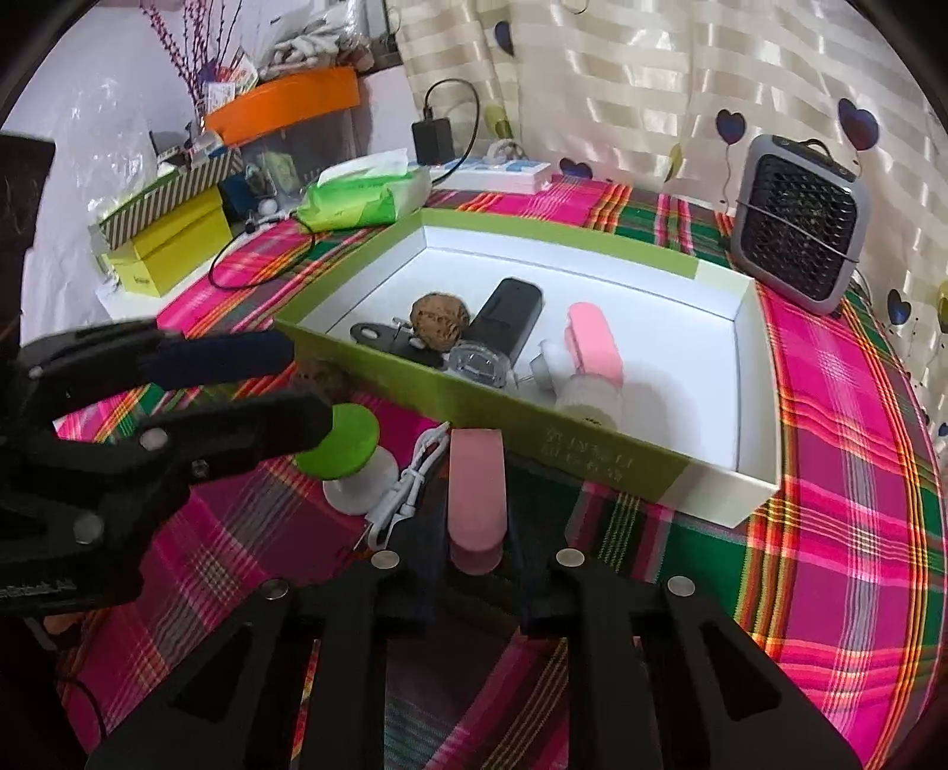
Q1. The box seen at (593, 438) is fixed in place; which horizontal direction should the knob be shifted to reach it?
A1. right

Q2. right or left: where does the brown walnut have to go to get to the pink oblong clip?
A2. right

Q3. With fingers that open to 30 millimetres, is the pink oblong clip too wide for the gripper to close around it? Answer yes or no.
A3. no

